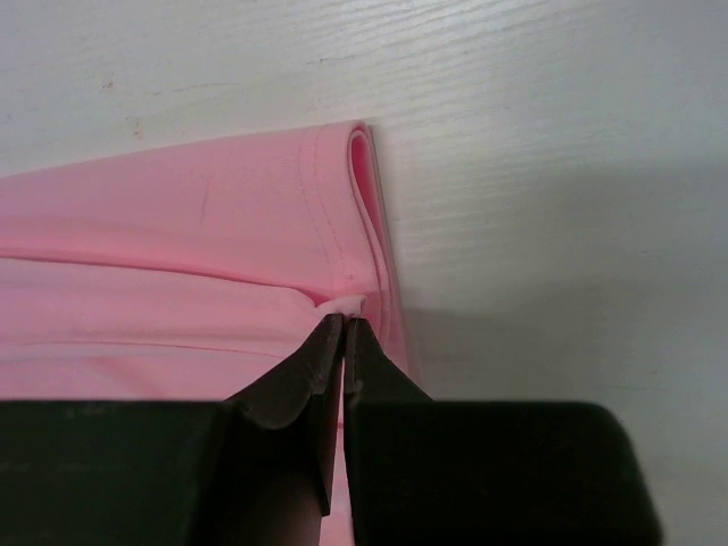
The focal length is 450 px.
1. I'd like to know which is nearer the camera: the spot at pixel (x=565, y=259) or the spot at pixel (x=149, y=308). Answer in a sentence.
The spot at pixel (x=565, y=259) is nearer the lens.
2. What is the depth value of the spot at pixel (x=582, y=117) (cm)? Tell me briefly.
Depth: 13.1 cm.
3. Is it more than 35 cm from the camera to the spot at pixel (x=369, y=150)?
no
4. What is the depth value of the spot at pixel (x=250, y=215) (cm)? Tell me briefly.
Depth: 17.1 cm.
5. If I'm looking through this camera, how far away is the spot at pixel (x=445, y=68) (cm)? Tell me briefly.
About 13.9 cm.
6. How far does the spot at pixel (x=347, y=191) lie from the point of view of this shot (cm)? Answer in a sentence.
Its depth is about 15.3 cm.
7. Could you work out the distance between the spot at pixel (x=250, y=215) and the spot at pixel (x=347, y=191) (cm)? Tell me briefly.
About 4.2 cm apart.
